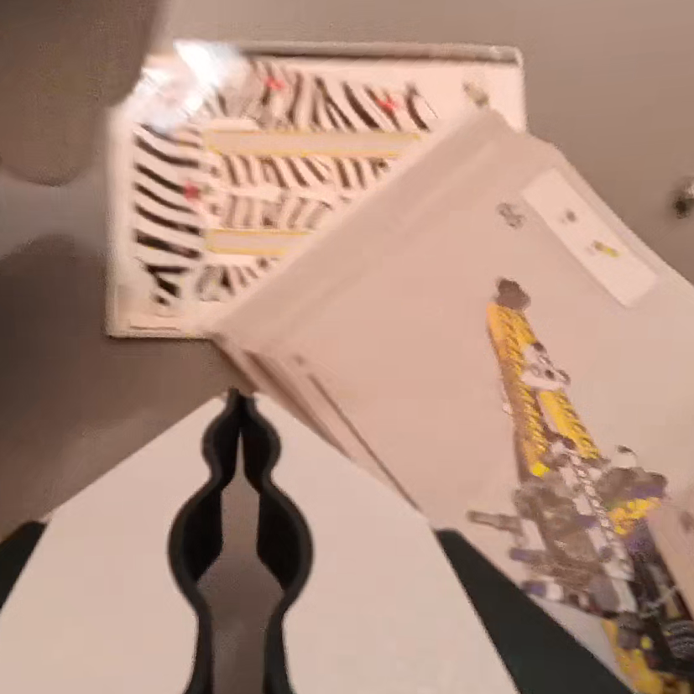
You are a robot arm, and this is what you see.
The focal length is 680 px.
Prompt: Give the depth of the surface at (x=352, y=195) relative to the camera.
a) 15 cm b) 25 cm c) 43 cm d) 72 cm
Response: b

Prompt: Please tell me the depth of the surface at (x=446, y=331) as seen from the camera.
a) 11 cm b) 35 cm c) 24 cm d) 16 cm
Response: c

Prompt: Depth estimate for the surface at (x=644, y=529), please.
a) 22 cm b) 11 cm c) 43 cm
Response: a

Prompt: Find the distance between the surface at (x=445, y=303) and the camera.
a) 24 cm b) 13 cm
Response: a

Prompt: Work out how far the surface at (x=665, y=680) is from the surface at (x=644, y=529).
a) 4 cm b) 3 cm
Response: a

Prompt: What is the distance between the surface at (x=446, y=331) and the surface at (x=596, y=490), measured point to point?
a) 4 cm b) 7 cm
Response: b

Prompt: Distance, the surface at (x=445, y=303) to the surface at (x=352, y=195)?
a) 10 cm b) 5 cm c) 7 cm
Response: b

